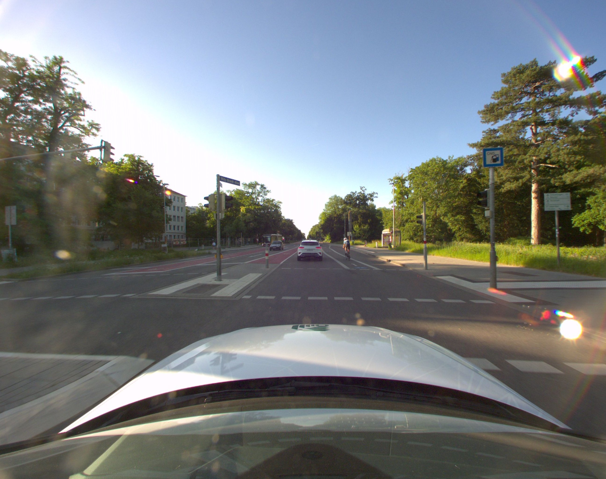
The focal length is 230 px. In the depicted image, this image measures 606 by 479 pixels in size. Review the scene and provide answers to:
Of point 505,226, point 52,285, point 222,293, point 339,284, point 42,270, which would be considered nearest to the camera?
point 222,293

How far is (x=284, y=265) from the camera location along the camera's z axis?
13315 mm

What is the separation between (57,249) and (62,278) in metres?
10.1

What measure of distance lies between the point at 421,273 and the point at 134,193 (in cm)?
3221

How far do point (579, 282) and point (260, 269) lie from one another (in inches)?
469

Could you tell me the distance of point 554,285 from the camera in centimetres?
701

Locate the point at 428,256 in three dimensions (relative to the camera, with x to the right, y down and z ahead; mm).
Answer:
(9328, 1422, 17432)

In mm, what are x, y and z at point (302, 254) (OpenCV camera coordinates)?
(-338, 1110, 15267)

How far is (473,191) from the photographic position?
52.4m

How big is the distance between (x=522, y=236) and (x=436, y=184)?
1618cm

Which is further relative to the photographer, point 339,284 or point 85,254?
point 85,254

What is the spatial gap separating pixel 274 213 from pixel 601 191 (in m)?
69.5

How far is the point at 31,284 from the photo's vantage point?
10308 millimetres

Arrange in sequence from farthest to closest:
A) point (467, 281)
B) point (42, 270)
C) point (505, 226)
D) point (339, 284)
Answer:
point (505, 226) > point (42, 270) > point (467, 281) > point (339, 284)

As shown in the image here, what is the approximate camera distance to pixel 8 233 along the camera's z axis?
16.4 m

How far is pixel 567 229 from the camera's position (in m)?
38.5

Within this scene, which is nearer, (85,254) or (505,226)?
(85,254)

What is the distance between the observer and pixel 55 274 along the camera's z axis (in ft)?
42.3

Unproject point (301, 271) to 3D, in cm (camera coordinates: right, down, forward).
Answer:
(-25, 158, 1088)

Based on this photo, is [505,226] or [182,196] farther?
[182,196]

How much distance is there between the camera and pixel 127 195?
101 ft

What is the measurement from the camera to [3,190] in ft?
58.4

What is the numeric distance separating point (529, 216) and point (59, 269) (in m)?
57.0
